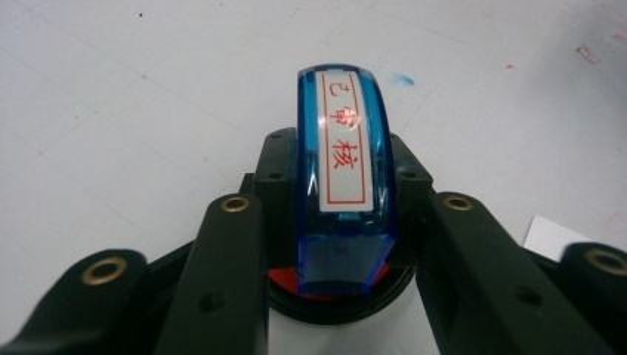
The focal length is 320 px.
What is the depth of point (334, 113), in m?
0.079
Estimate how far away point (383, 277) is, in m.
0.109
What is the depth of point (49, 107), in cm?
16.0
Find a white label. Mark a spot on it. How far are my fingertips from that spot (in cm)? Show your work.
Where the fingertips would meet: pixel (327, 163), depth ≈ 10.8 cm
White label: pixel (345, 173), depth ≈ 7.5 cm
Forward = object depth − fingertip depth = 7.5 − 10.8 = -3.3 cm
Right of the fingertips ≈ 0.3 cm
Down from the fingertips ≈ 0.4 cm
Total distance = √(forward² + right² + down²) = √((-3.3)² + 0.3² + 0.4²) = 3.3 cm
